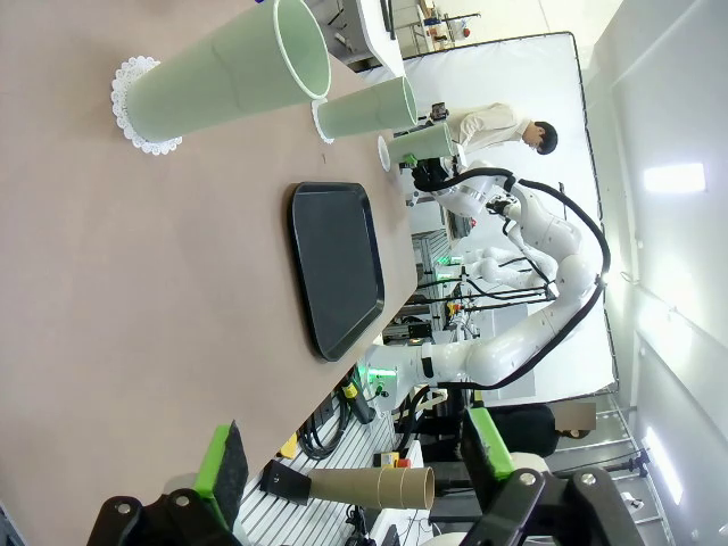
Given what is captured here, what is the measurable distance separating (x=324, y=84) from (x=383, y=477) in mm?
670

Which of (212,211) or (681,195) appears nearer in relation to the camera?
(212,211)

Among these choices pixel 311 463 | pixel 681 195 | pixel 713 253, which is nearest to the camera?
pixel 311 463

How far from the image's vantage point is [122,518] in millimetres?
79

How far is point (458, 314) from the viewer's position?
2.837 metres

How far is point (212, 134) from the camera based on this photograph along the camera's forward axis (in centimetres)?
40.6

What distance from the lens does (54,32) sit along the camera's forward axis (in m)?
0.205

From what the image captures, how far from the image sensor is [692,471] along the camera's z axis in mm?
2735

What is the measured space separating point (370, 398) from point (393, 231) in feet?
1.549

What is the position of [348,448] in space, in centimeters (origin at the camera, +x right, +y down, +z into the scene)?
(-2.1, 42.7, 100.4)

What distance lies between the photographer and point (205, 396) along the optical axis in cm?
35.1

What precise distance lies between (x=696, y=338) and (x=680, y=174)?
4.863 ft

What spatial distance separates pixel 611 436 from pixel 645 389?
0.692 metres

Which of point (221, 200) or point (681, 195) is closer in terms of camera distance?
point (221, 200)

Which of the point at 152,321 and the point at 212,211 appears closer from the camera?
the point at 152,321

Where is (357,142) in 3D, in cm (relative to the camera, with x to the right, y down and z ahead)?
(0.3, -33.5, 95.1)

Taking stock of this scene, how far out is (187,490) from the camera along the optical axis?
0.093 metres

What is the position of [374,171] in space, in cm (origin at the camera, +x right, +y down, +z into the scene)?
(4.8, -29.7, 107.3)

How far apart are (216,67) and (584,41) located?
189.74 inches

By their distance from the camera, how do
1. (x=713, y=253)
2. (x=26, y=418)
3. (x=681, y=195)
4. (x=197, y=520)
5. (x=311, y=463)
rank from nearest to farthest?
(x=197, y=520), (x=26, y=418), (x=311, y=463), (x=713, y=253), (x=681, y=195)

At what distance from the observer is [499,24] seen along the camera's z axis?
3.547m

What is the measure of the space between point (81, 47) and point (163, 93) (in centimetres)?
8.6

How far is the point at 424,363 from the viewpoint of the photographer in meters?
1.040
